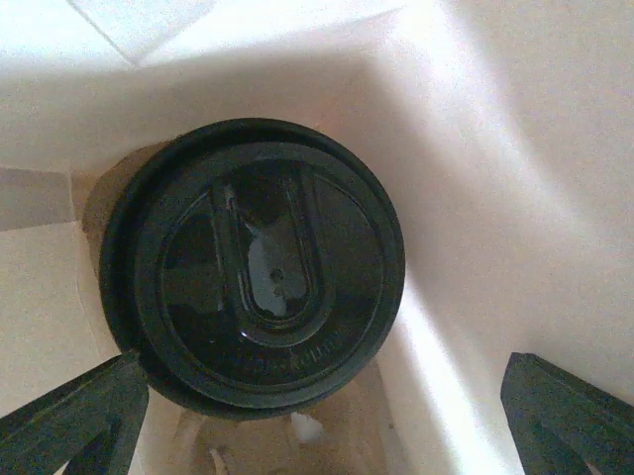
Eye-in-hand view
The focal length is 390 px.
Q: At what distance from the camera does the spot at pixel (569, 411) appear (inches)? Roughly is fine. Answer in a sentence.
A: The spot at pixel (569, 411) appears at a camera distance of 3 inches.
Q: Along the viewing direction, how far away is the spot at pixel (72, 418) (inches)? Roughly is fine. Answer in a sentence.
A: The depth of the spot at pixel (72, 418) is 3 inches.
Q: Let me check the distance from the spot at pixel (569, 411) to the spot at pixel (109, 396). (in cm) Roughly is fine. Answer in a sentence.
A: Between the spot at pixel (569, 411) and the spot at pixel (109, 396), the distance is 9 centimetres.
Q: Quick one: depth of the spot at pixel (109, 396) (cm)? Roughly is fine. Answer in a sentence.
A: In this image, the depth of the spot at pixel (109, 396) is roughly 8 centimetres.
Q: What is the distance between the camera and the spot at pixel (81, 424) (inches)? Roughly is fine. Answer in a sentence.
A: From the viewpoint of this photo, the spot at pixel (81, 424) is 3 inches away.
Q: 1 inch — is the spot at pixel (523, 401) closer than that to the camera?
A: No
